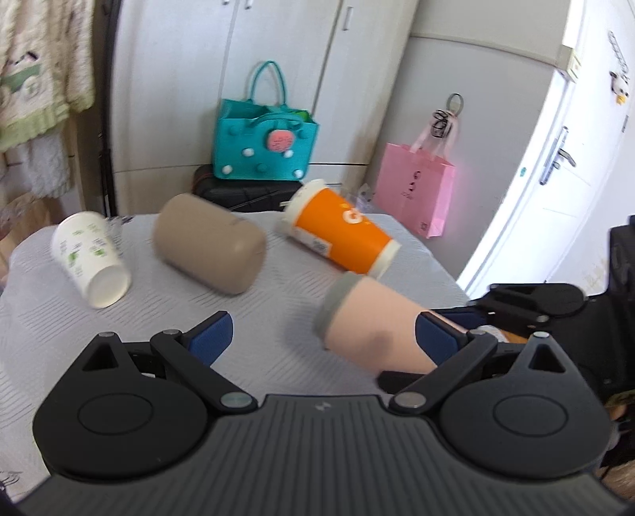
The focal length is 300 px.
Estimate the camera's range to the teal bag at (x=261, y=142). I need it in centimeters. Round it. ~78 centimeters
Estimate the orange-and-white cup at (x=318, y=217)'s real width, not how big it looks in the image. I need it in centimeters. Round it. ~7 centimeters
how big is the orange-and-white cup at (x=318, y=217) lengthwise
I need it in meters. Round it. ~0.14 meters
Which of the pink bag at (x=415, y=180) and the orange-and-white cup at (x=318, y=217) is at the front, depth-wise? the orange-and-white cup
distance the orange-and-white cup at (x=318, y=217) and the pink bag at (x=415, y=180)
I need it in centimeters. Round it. ~74 centimeters
